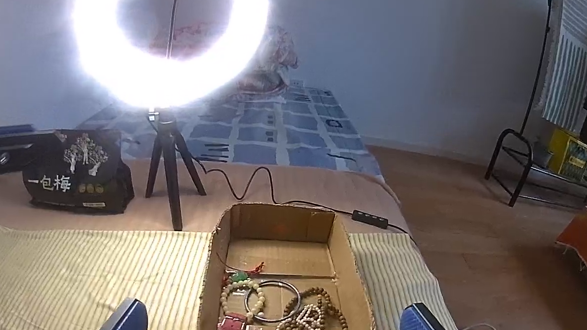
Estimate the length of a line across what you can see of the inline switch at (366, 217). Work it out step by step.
Actual span ≈ 7.5 cm
Edge pixels: (351, 213), (389, 225)
Span in the image = sqrt((389 - 351)^2 + (225 - 213)^2) = 40 px
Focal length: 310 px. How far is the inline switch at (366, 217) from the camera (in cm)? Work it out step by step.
Depth = focal length * actual span / span in the image = 310 * 7.5 / 40 = 58.1 cm
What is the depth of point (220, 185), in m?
0.62
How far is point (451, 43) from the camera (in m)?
1.41
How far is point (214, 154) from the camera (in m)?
0.77
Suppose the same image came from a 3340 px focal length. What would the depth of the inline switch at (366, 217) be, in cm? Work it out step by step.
Depth = focal length * actual span / span in the image = 3340 * 7.5 / 40 = 626.2 cm
